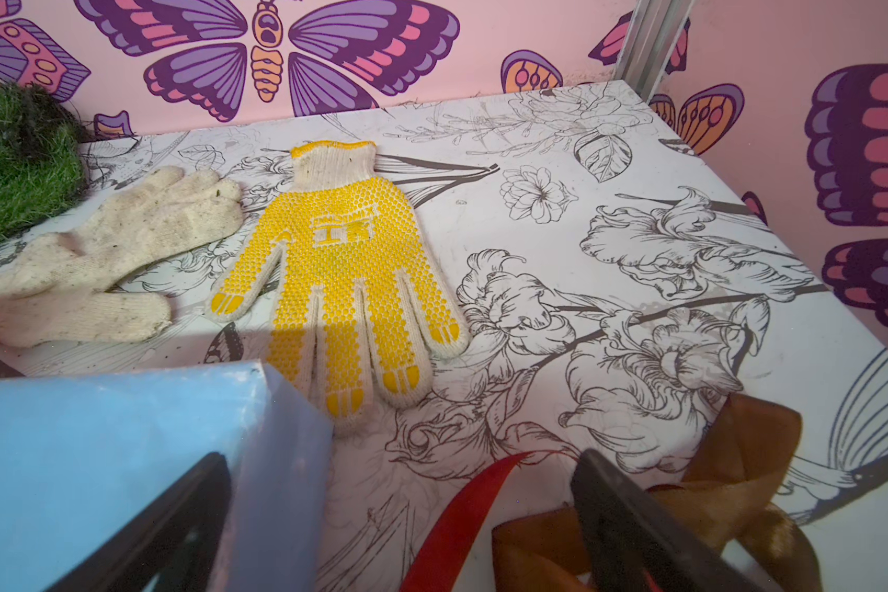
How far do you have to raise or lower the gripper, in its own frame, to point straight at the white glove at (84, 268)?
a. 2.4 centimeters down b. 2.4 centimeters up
a. 2.4 centimeters down
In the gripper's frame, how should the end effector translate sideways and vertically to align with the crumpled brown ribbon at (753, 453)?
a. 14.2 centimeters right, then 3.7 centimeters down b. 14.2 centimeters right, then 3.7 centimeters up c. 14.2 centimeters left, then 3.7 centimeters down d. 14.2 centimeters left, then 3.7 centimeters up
a. 14.2 centimeters right, then 3.7 centimeters down
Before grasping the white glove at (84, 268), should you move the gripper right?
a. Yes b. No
b. No
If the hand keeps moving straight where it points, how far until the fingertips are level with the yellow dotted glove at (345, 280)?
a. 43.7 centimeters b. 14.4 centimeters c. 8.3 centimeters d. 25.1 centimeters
b. 14.4 centimeters
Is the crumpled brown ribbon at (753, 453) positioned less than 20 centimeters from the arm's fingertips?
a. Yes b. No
a. Yes
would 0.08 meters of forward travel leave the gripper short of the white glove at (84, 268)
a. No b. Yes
b. Yes
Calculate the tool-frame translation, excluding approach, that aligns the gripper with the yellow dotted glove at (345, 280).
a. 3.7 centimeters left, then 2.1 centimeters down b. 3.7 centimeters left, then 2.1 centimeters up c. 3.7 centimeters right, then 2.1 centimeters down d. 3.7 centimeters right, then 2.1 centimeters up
a. 3.7 centimeters left, then 2.1 centimeters down
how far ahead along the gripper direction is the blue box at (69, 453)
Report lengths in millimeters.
8 millimeters.
